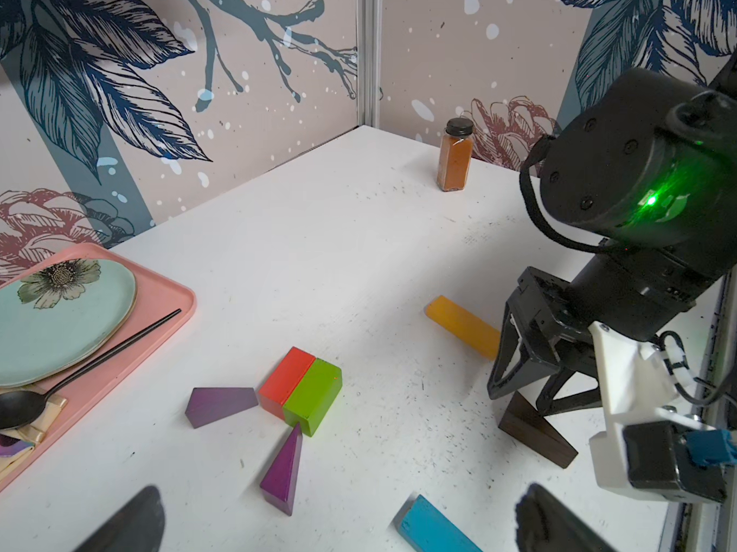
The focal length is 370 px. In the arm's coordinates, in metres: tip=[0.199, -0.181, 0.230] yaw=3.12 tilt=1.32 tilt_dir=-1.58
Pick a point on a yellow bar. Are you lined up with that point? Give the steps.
Yellow bar: pixel (458, 321)
Spot straight below the gripper: below the image
Offset right in the image: about 0.128 m
Offset up in the image: about 0.260 m
Image right, in the arm's axes = (cos(yaw), sin(yaw)) = (cos(3.12), sin(3.12)) = (-1.000, 0.022)
Image up, in the arm's axes = (-sin(yaw), cos(yaw)) = (-0.022, -1.000)
Move = offset right * image right + offset up * image up = 0.128 * (-1.000, 0.022) + 0.260 * (-0.022, -1.000) = (-0.134, -0.257) m
Goal = tip + move = (0.199, -0.181) + (-0.134, -0.257) = (0.065, -0.438) m
Distance to move = sqrt((-0.134)^2 + (-0.257)^2) = 0.290 m
Lined up (within 0.02 m)? 0.290 >= 0.02, so no
